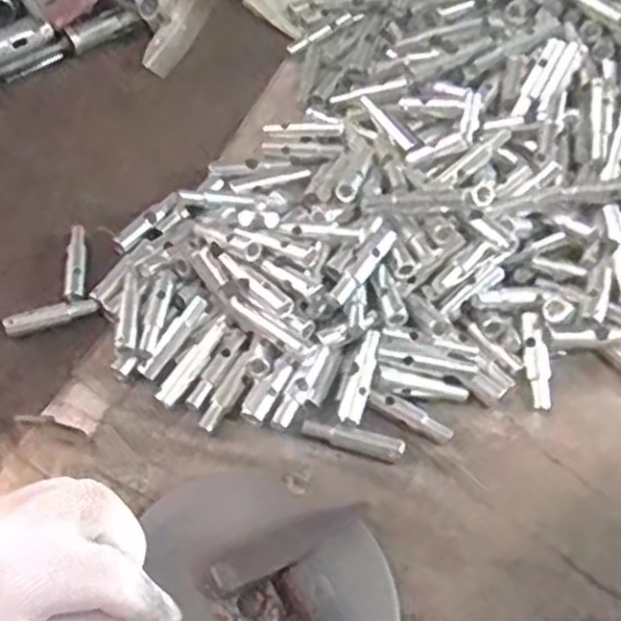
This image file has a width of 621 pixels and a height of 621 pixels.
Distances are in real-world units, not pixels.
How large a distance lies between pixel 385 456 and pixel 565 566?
9.5 cm

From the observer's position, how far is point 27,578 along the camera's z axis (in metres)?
0.27

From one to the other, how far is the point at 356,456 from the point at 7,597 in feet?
0.60

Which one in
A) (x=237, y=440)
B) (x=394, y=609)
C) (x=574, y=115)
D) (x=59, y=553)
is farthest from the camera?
(x=574, y=115)

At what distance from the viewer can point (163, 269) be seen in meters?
0.41

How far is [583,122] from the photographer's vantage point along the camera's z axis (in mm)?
468

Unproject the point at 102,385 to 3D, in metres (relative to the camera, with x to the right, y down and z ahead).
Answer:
(-0.112, 0.040, 0.390)

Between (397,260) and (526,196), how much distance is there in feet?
0.29

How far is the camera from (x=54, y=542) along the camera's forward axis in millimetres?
282

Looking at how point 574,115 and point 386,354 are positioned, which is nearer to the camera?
point 386,354

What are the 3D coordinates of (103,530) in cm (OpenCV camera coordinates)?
(-8.4, 8.9, 29.4)

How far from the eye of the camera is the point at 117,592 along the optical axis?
0.928ft

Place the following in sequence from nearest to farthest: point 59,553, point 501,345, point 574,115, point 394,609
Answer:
point 59,553 → point 394,609 → point 501,345 → point 574,115

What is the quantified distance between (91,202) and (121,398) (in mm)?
129

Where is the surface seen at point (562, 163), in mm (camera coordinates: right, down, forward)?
(142, -83, 470)

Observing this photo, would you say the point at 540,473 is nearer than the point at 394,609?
No

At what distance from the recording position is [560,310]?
0.41 m

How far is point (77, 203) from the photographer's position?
44.2 cm

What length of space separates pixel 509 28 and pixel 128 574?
1.301 feet

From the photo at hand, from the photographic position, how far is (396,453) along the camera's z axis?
38.2cm

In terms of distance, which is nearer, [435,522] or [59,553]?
[59,553]

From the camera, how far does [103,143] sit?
467mm

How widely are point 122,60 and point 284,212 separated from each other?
18.6 cm
